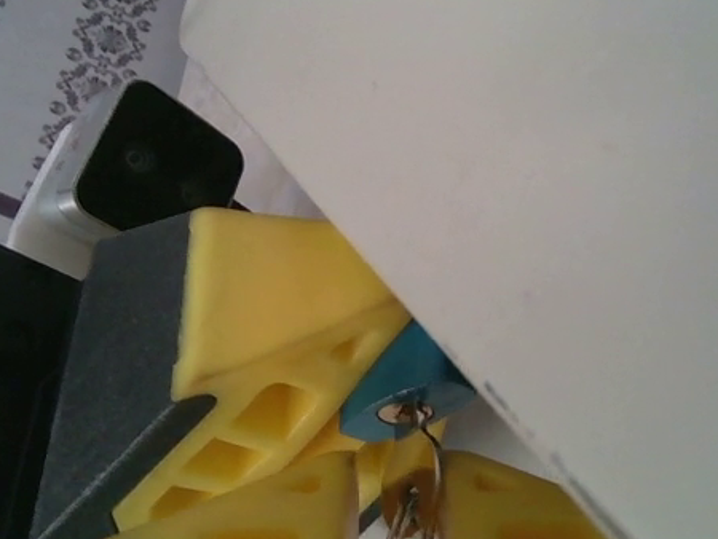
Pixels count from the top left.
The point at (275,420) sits 10 cm from the camera.
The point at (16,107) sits 62 cm from the camera.
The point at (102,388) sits 10 cm from the camera.
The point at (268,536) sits 7 cm from the camera.
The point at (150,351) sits 9 cm from the camera.
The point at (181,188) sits 17 cm from the camera.
